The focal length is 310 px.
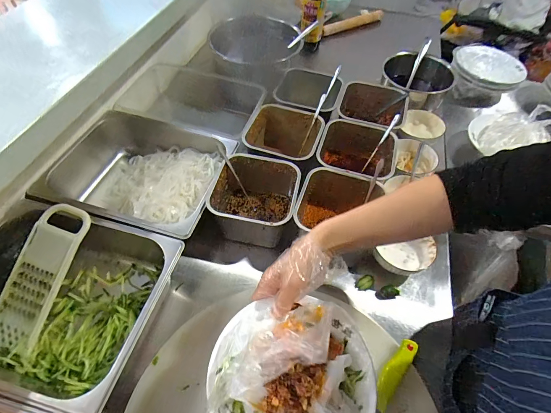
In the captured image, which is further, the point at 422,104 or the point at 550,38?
the point at 550,38

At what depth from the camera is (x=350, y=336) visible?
0.383 meters

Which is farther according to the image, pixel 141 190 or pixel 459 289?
pixel 459 289

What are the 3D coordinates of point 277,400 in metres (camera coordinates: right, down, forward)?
(0.002, 0.191, 0.301)

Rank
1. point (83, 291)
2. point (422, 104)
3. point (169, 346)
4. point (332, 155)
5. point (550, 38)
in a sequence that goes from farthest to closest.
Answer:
point (550, 38)
point (422, 104)
point (332, 155)
point (83, 291)
point (169, 346)

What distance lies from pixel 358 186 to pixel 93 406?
1.766 feet

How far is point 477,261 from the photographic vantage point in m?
0.784

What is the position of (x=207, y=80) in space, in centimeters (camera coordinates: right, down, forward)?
(-18.6, -34.5, 83.9)

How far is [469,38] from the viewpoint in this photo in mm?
2225

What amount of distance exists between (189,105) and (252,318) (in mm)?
719

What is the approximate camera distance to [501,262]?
765mm

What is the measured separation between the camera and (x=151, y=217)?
57.7cm

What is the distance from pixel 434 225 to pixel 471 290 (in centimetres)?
54.4

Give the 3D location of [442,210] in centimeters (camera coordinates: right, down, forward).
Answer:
(21.2, 0.5, 38.9)

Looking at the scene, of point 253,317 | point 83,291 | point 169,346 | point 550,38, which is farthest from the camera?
point 550,38

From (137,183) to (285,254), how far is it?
0.385m

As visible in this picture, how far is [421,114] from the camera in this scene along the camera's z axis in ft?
2.630

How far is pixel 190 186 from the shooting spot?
0.626 m

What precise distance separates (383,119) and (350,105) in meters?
0.101

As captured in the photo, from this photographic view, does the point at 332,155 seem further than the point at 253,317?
Yes

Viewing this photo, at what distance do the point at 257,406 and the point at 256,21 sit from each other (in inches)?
36.76

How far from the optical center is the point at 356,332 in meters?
0.383

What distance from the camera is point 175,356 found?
483 mm
